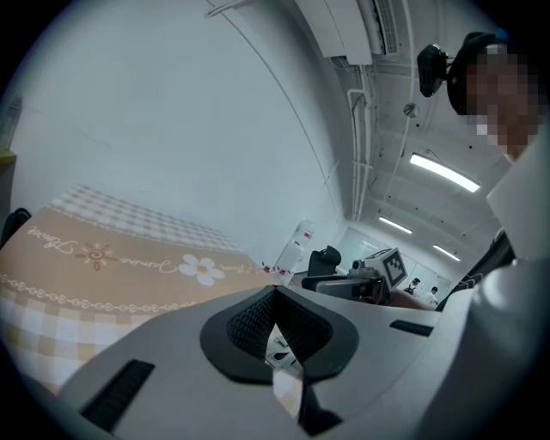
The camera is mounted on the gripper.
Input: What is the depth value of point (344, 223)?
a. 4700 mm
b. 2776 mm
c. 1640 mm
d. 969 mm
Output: a.
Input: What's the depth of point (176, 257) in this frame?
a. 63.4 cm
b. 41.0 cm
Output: b.
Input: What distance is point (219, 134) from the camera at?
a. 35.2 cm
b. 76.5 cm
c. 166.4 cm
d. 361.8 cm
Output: b.
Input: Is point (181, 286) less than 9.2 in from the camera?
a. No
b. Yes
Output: a.
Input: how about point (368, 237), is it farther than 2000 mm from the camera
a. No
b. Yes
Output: b.
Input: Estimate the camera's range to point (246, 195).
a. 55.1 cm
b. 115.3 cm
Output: b.
